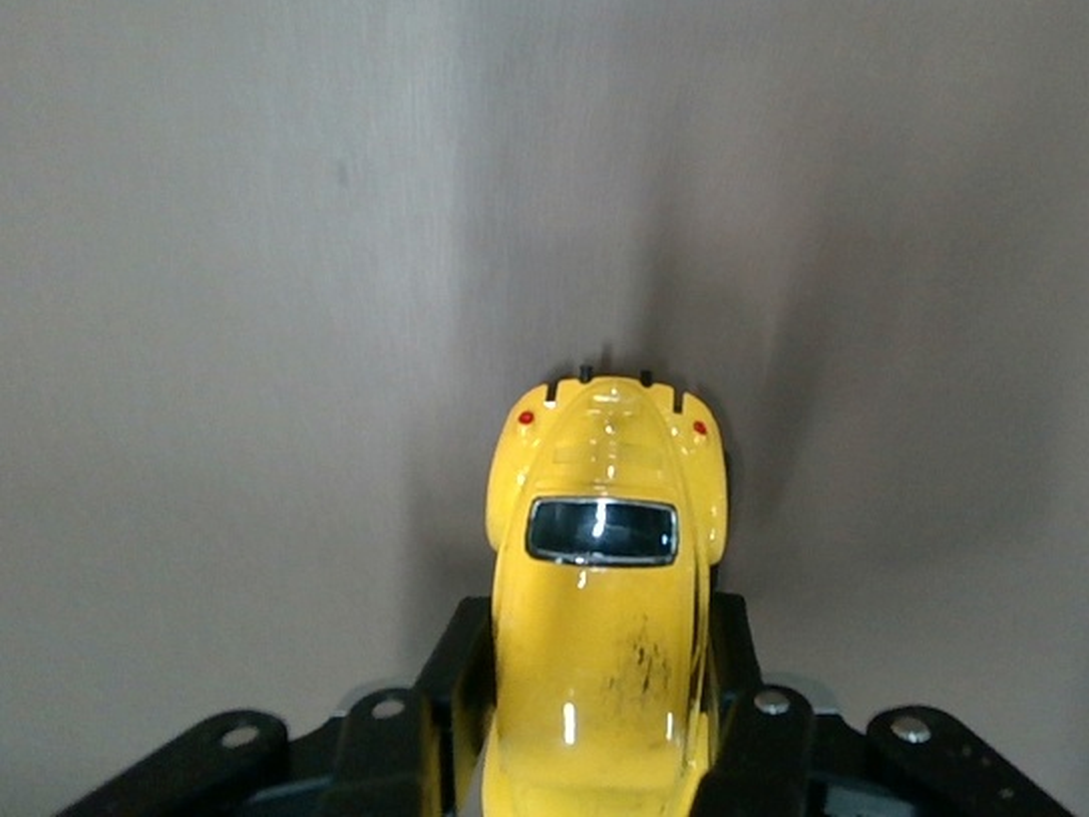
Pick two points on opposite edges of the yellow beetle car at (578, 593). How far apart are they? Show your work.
True size ≈ 3.9 cm
Edges: (493, 593), (708, 595)
Apparent size = √((708 - 493)² + (595 - 593)²) = 215 px
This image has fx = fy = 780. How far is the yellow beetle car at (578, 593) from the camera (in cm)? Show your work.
Depth = focal length × true size / apparent size = 780 × 3.9 / 215 = 14.1 cm
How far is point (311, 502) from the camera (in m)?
0.170
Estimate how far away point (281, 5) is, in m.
0.148
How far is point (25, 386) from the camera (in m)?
0.162
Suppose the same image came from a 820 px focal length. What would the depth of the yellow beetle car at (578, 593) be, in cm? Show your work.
Depth = focal length × true size / apparent size = 820 × 3.9 / 215 = 14.9 cm
